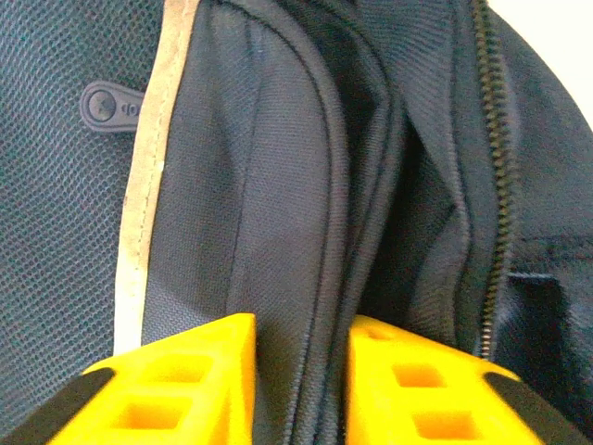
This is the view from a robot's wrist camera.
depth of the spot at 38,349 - 0.120 metres
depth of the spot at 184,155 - 0.110 metres
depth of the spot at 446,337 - 0.078 metres
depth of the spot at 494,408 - 0.056 metres
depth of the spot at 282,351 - 0.083 metres
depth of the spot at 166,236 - 0.111 metres
